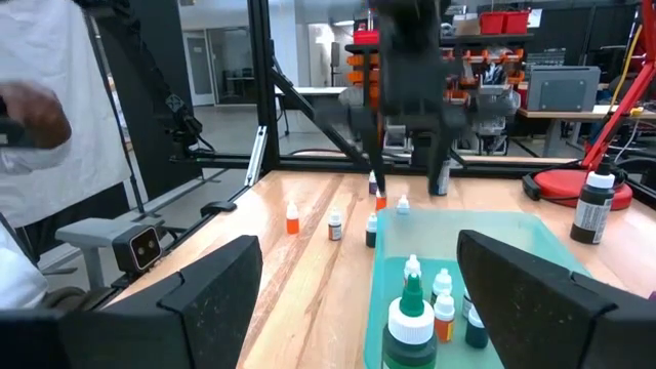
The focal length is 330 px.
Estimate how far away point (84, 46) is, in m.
2.011
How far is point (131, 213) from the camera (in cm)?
249.5
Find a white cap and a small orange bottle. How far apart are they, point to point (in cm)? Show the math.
White cap: pixel (411, 328), depth ≈ 20.3 cm
Small orange bottle: pixel (292, 210), depth ≈ 49.8 cm
Difference in the image plane ≈ 11.5 cm
Depth difference = 49.8 - 20.3 = 29.5 cm
Distance = √(difference in the image plane² + depth difference²) = √(11.5² + 29.5²) = 31.7 cm
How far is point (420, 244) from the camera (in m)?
0.424
